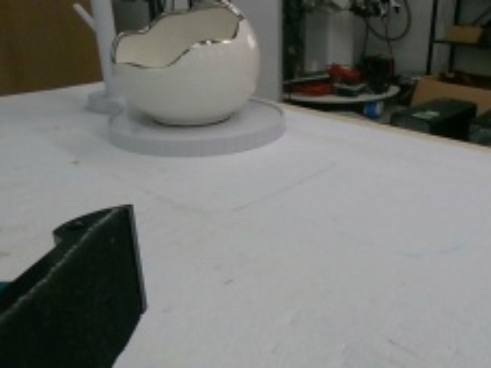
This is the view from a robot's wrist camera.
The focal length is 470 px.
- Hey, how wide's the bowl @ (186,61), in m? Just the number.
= 0.124
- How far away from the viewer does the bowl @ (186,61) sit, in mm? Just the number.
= 377
